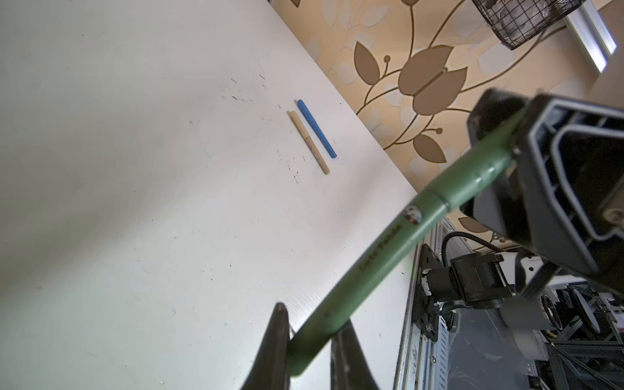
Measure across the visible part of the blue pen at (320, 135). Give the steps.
True size ≈ 13.8 cm
Edges: (298, 100), (334, 157)
Size in the image = sqrt((334 - 298)^2 + (157 - 100)^2) = 67 px
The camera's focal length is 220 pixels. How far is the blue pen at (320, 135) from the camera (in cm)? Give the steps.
Depth = focal length * true size / size in the image = 220 * 13.8 / 67 = 45.3 cm
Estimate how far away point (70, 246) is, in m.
0.192
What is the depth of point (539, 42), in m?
0.437
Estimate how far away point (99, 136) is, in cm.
23.7
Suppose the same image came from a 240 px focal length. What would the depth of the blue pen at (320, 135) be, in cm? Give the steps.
Depth = focal length * true size / size in the image = 240 * 13.8 / 67 = 49.4 cm
